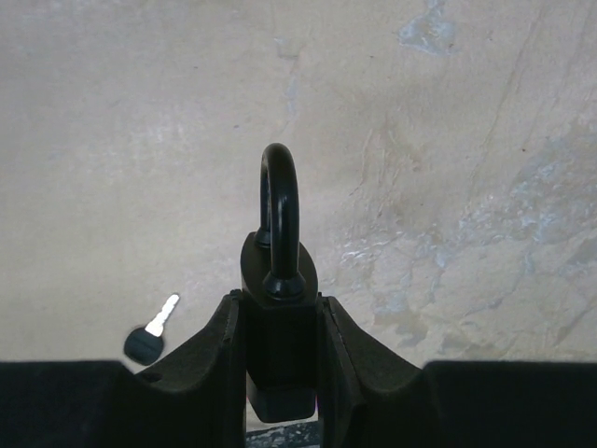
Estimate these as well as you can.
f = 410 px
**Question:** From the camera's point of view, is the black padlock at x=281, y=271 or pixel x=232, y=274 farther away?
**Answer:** Pixel x=232, y=274.

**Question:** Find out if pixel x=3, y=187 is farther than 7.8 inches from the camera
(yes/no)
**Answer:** Yes.

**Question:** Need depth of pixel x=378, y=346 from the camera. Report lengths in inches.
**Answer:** 3.7 inches.

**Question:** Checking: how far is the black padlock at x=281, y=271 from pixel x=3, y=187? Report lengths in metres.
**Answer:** 0.228 metres.

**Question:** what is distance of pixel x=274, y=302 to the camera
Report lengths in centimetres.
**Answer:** 12.2 centimetres.

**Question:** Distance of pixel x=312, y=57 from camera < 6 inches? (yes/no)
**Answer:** No.

